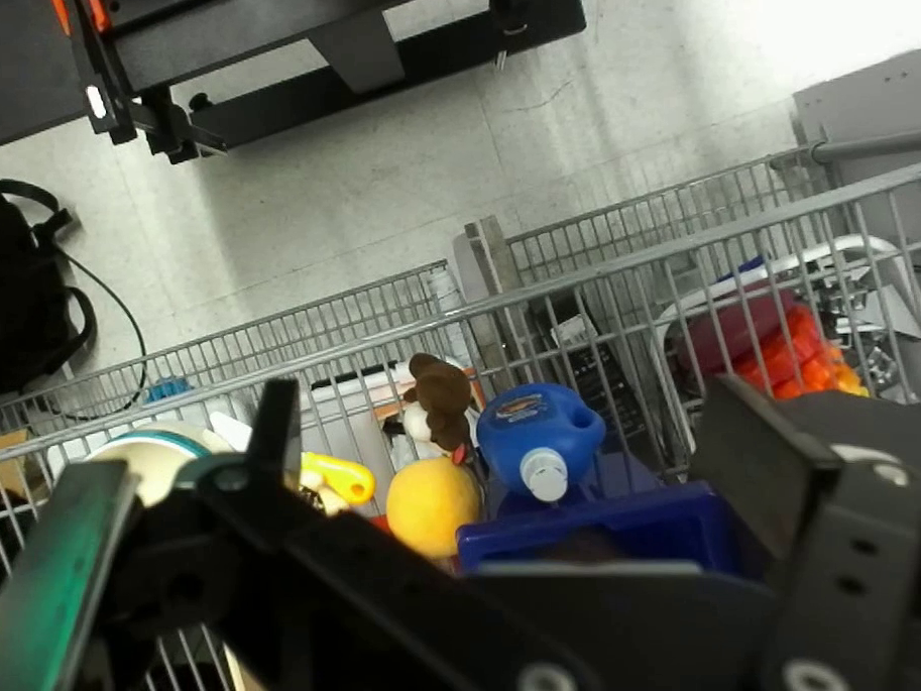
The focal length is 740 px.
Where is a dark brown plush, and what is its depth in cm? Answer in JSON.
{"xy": [442, 389], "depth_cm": 48.3}
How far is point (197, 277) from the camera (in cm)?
127.6
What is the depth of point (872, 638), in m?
0.07
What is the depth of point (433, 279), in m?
1.06
